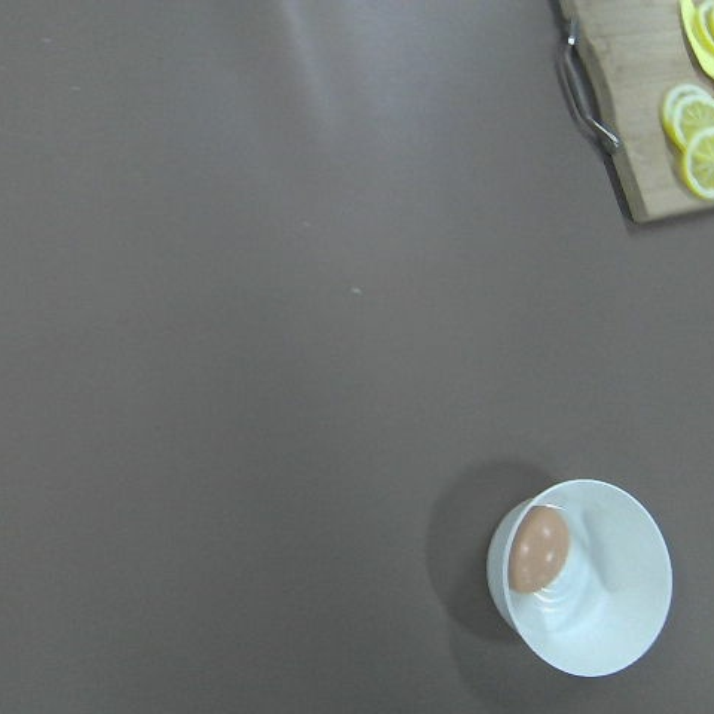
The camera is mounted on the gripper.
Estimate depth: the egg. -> 43.7 cm
